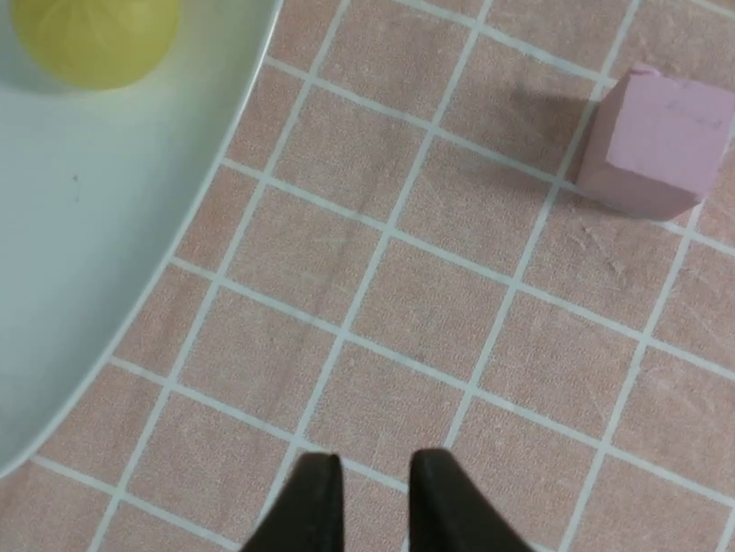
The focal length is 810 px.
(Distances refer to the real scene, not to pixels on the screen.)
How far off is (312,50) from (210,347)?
4.51 inches

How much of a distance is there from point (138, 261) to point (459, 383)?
0.118m

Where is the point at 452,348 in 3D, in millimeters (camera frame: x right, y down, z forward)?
(30, 25, 283)

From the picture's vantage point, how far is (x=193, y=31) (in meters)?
0.291

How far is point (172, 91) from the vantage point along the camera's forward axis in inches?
11.34

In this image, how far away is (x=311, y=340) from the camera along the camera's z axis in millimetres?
282

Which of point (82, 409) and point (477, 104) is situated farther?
point (477, 104)

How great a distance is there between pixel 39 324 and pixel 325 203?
10.7 cm

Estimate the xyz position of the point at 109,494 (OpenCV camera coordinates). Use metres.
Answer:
(-0.089, 0.075, 0.273)

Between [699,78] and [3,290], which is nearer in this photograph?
[3,290]

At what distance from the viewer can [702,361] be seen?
284 mm

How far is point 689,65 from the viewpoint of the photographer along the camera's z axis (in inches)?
11.80

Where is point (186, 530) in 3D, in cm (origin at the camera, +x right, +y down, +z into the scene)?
(-6.2, 8.7, 27.1)

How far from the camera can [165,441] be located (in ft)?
0.904

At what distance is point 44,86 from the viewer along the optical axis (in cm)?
28.7

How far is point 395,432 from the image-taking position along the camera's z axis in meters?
0.278

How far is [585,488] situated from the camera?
27.6 cm

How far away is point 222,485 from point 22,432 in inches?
2.65

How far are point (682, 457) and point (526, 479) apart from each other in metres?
0.054

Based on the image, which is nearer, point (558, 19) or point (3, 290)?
point (3, 290)

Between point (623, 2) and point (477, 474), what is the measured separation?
7.06 inches
